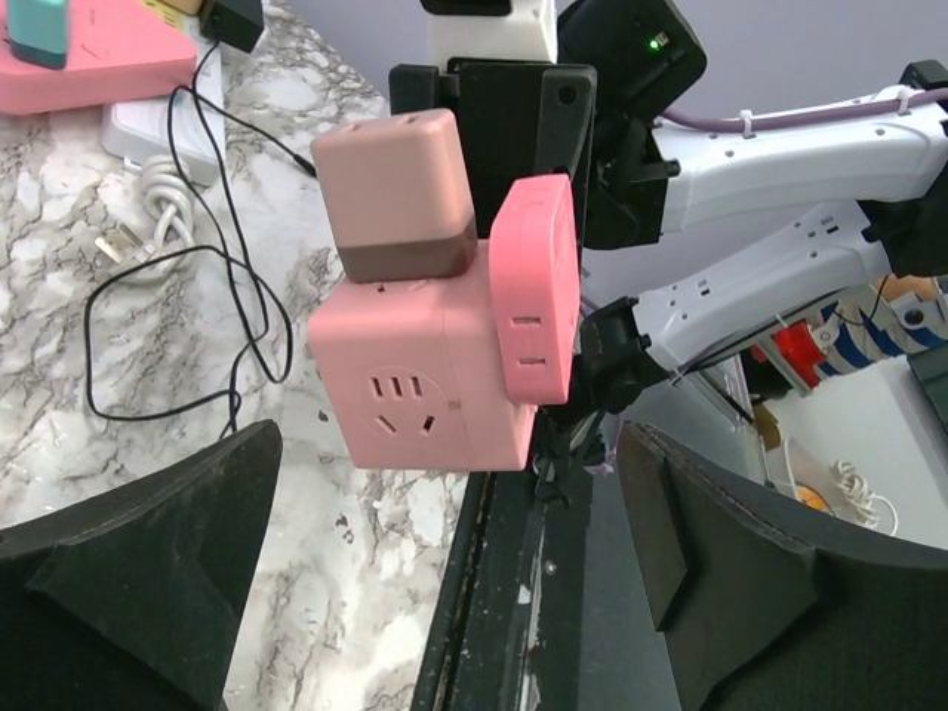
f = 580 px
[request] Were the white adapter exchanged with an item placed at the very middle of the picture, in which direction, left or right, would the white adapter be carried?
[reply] right
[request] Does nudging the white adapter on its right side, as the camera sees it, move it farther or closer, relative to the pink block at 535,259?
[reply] farther
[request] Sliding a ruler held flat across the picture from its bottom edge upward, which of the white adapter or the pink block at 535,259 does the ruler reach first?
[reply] the pink block
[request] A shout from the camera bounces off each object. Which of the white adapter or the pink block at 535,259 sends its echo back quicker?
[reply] the pink block
